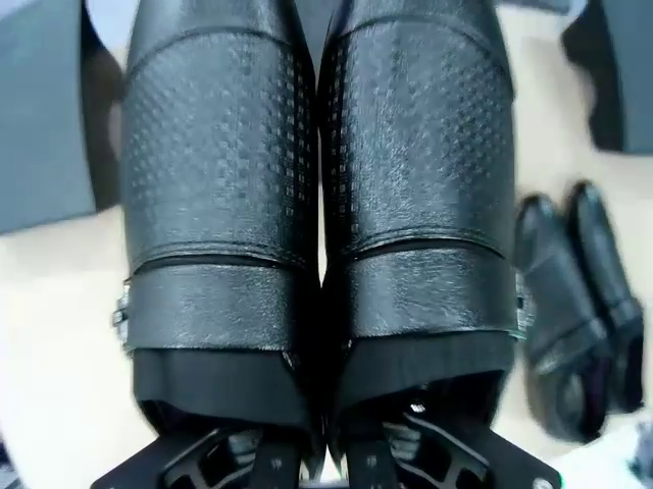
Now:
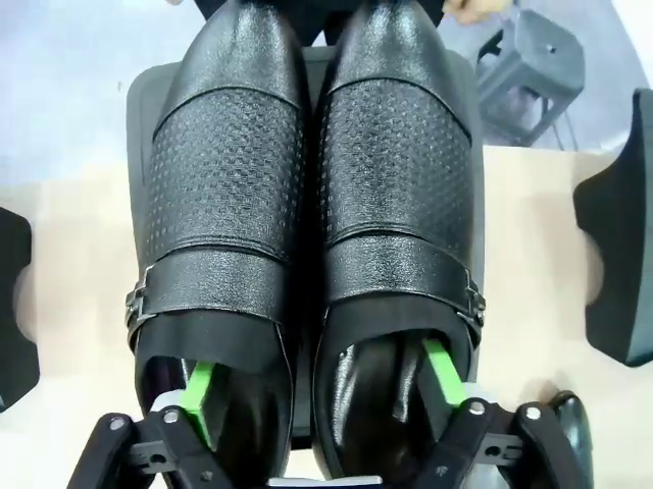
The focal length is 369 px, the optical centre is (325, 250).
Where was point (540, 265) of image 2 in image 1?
[543, 86]
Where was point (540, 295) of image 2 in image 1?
[547, 108]
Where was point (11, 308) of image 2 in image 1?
[107, 130]
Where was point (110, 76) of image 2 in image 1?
hidden
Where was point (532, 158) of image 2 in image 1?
[525, 16]
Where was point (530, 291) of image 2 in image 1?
[538, 103]
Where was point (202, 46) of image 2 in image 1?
out of view
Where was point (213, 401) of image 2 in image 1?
on the gripper
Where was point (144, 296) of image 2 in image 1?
on the gripper
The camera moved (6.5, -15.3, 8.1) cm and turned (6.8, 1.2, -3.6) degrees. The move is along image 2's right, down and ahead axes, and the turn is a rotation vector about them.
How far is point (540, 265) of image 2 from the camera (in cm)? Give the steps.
In image 1: (543, 86)
Lens distortion: too large to triangulate
Estimated depth ~ 31.2 cm
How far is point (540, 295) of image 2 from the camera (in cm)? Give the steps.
In image 1: (547, 108)
Lens distortion: too large to triangulate
Estimated depth ~ 30.9 cm
